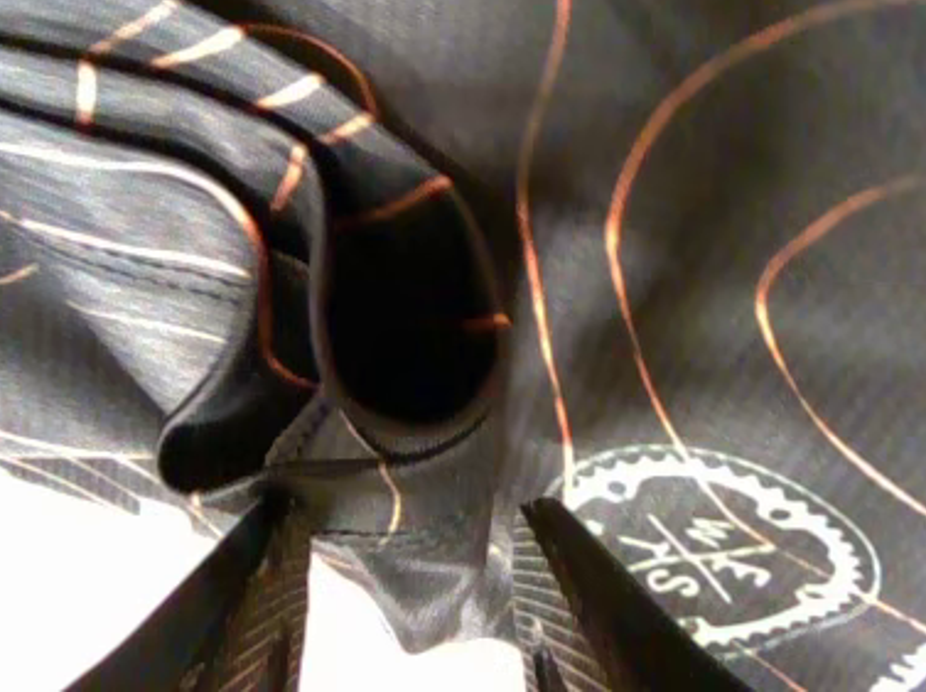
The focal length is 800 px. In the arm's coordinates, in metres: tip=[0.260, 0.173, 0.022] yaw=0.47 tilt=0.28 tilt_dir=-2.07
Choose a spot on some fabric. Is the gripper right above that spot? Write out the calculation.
Fabric: at (428, 165)
Where the gripper would land: (425, 473)
Offset right in the picture ≈ -0.003 m
Offset up in the picture ≈ 0.038 m
Picture right, in the arm's axes = (cos(yaw), sin(yaw)) = (cos(0.47), sin(0.47)) = (0.892, 0.453)
Picture up, in the arm's axes = (-sin(yaw), cos(yaw)) = (-0.453, 0.892)
Move = offset right × picture right + offset up × picture up = -0.003 × (0.892, 0.453) + 0.038 × (-0.453, 0.892) = (-0.020, 0.033) m
Target = tip + move = (0.260, 0.173) + (-0.020, 0.033) = (0.240, 0.206) m
Distance to move = √((-0.020)² + 0.033²) = 0.039 m
Lined up (within 0.02 m)? 0.039 ≥ 0.02, so no
